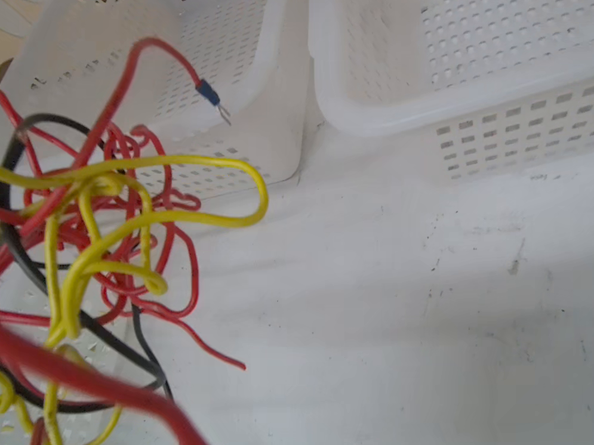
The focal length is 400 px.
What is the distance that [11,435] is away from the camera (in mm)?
221

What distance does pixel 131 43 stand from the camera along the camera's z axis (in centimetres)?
47.8

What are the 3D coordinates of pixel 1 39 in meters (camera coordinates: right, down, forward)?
(-0.402, -0.234, 0.651)

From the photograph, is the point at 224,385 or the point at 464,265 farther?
the point at 224,385

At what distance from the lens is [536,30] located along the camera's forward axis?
0.909 feet

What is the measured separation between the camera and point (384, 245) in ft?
0.84

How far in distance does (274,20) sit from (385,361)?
0.19m

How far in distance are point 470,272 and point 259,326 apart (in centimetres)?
14.2

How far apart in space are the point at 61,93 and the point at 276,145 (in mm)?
233

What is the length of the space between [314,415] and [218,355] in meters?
0.08

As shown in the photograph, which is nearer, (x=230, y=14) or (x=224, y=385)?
(x=224, y=385)

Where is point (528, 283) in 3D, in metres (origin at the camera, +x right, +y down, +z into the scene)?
(0.128, 0.031, 0.203)

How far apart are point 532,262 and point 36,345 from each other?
8.72 inches

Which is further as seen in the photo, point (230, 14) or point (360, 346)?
point (230, 14)

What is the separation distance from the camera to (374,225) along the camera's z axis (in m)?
0.27

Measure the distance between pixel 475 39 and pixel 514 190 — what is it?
0.432 feet

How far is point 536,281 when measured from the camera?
0.658 ft

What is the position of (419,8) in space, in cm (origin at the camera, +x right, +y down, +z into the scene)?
(10.7, -17.0, 34.2)

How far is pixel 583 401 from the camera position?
0.17m

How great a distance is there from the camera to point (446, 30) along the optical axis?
0.32 metres

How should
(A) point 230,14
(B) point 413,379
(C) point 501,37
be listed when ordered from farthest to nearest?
(A) point 230,14 > (C) point 501,37 > (B) point 413,379

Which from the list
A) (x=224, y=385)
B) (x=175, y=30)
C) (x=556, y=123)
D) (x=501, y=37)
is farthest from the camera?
(x=175, y=30)

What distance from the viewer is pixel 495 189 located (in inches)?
9.38
